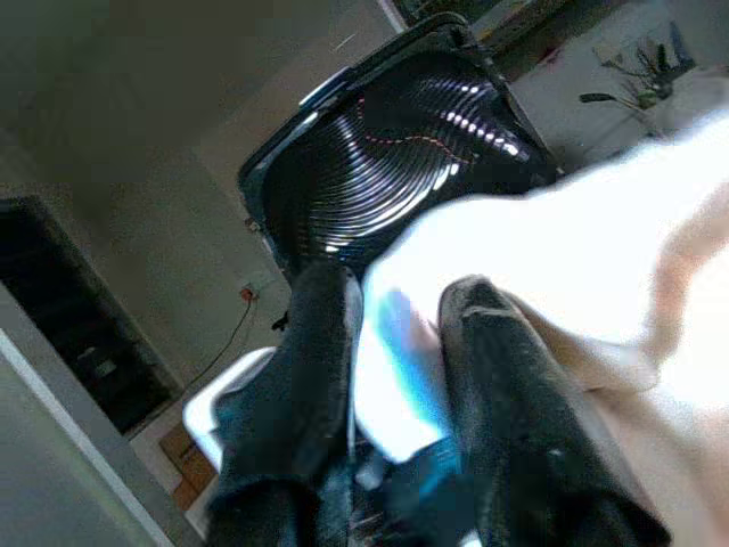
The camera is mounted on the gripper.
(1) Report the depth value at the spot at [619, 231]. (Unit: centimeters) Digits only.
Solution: 9.0
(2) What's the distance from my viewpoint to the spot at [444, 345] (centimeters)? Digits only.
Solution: 8.5
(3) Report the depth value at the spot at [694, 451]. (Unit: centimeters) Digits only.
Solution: 8.8
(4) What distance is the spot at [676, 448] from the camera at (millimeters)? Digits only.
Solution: 90
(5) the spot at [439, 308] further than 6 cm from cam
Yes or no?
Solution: yes
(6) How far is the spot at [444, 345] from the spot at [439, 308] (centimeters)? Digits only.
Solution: 1.0
